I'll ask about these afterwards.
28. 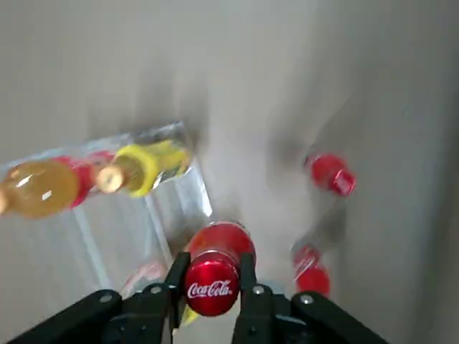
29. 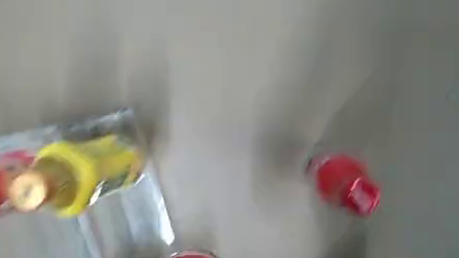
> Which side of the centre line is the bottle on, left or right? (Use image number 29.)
left
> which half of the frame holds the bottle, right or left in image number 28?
left
